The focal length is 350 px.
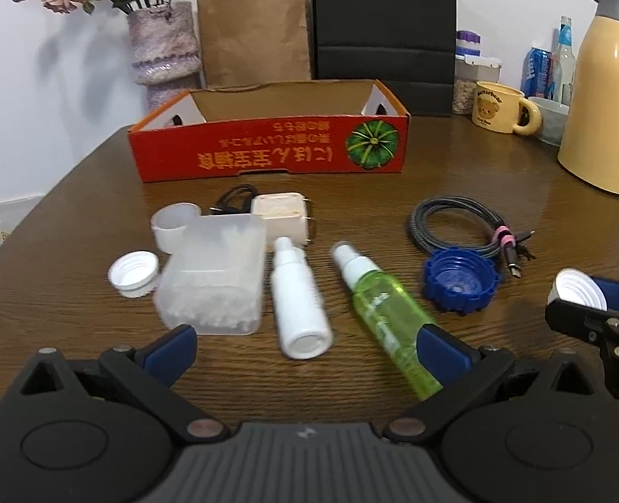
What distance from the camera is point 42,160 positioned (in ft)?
2.363

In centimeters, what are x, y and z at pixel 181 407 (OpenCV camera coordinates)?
(-2.8, 3.4, 6.6)

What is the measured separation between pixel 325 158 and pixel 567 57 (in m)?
0.718

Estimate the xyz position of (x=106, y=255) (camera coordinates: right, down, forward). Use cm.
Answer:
(-19.4, 0.5, 29.1)

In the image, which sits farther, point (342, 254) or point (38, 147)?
point (38, 147)

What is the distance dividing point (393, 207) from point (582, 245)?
0.690 ft

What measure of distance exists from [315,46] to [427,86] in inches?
8.72

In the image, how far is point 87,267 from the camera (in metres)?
0.277

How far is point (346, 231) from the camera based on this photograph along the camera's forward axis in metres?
0.307

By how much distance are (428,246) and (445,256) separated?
0.084ft

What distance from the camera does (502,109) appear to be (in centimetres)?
50.8

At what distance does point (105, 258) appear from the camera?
28.8 cm

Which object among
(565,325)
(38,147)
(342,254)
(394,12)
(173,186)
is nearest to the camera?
(565,325)

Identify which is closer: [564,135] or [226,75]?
[564,135]

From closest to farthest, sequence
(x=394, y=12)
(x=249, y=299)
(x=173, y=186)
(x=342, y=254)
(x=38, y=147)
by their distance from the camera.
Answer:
(x=249, y=299)
(x=342, y=254)
(x=173, y=186)
(x=394, y=12)
(x=38, y=147)

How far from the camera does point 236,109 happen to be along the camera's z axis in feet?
1.854

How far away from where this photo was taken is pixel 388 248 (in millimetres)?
285

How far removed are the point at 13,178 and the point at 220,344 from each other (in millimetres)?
1023

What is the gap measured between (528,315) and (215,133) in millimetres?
355

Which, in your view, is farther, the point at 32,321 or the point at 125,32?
the point at 125,32

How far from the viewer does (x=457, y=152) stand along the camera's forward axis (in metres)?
0.452

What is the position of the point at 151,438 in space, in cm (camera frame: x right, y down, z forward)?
(-2.9, 3.5, 5.3)

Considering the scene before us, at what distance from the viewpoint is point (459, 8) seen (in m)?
0.558
